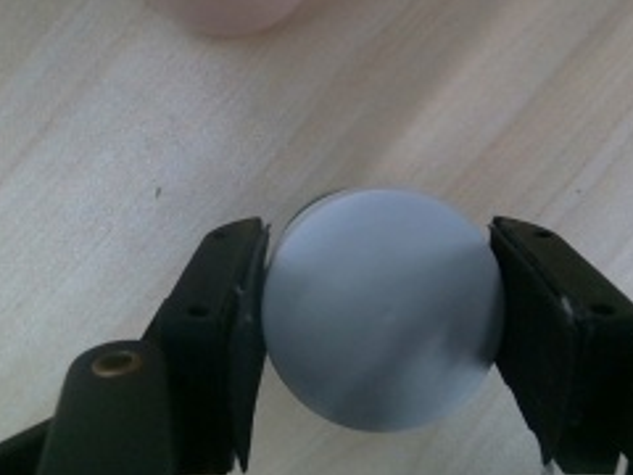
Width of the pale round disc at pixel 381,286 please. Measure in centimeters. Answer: 3.9 cm.
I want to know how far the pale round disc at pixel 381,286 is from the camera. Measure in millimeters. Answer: 92 mm.
